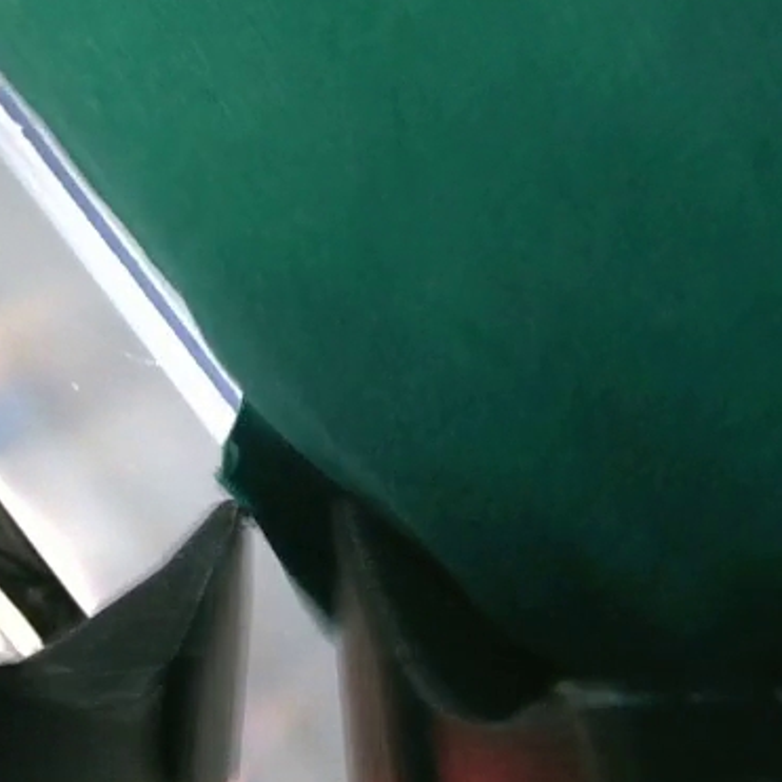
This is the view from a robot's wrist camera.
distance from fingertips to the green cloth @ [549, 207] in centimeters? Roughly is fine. 7
